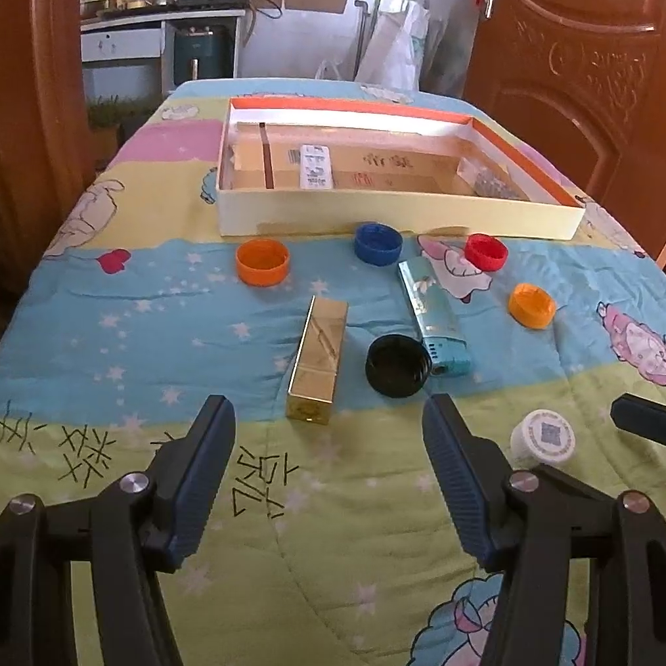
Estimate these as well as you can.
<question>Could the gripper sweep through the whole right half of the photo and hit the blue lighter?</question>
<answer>yes</answer>
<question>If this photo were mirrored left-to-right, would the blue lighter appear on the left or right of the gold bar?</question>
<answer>left</answer>
